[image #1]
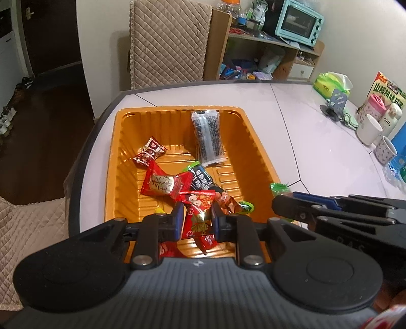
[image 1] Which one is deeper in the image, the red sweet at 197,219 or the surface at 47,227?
That would be the surface at 47,227.
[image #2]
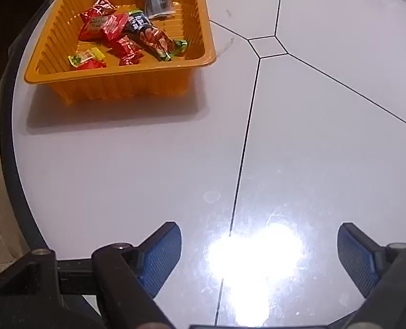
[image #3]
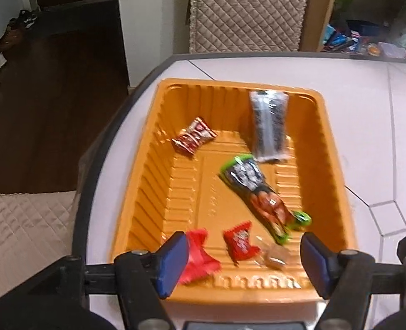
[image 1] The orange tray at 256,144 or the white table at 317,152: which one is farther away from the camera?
Probably the white table.
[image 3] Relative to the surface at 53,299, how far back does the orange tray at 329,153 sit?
Roughly 252 millimetres.
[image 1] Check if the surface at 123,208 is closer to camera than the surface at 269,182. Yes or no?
Yes.
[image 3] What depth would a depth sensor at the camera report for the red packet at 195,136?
Its depth is about 399 millimetres.
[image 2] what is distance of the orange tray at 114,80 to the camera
389 millimetres.
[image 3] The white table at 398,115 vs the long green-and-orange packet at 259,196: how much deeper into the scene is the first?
130 millimetres, approximately.
